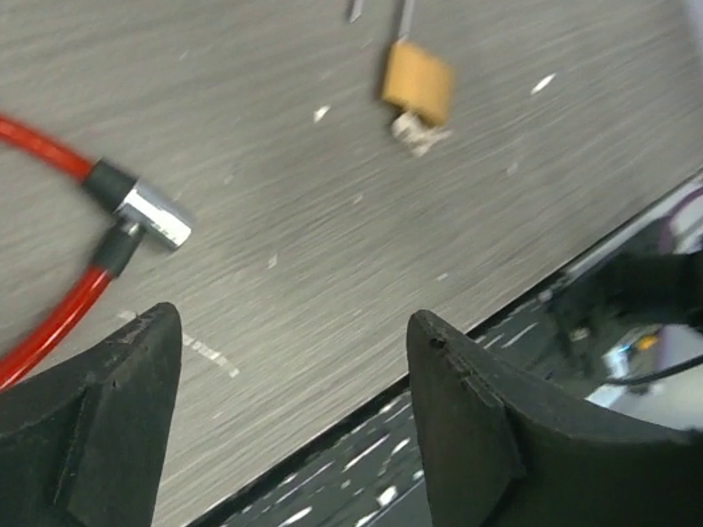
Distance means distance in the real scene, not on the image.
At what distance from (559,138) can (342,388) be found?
0.304 m

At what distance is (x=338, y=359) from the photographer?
384 millimetres

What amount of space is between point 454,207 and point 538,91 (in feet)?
0.487

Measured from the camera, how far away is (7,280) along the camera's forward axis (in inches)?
10.87

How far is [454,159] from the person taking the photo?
1.479 ft

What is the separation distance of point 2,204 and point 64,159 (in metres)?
0.039

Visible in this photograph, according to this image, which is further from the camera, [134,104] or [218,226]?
[218,226]

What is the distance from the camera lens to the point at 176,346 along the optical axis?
0.137 metres

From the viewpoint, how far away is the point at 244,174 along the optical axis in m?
0.352

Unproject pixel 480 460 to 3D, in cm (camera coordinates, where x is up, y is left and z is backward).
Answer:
(-2.9, -1.9, -8.9)

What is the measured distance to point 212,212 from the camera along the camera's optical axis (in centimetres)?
33.9

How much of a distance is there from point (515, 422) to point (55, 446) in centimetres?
5.8

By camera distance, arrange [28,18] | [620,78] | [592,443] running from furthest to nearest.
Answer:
[620,78] > [28,18] > [592,443]

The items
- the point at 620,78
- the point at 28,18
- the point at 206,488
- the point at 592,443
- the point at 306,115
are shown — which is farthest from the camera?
the point at 620,78

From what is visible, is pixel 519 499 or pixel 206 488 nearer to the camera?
pixel 519 499

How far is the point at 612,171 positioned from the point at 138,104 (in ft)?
1.454

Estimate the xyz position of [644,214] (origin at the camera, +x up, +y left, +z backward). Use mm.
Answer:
(49, -286, -588)

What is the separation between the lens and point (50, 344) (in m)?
0.275

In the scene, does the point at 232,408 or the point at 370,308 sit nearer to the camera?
the point at 232,408

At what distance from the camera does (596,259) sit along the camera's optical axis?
0.538 metres

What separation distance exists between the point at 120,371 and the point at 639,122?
0.617 metres

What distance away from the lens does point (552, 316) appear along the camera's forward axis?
50.1 cm

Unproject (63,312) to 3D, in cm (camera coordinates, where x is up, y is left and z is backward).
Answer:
(-2.5, 14.6, -28.0)
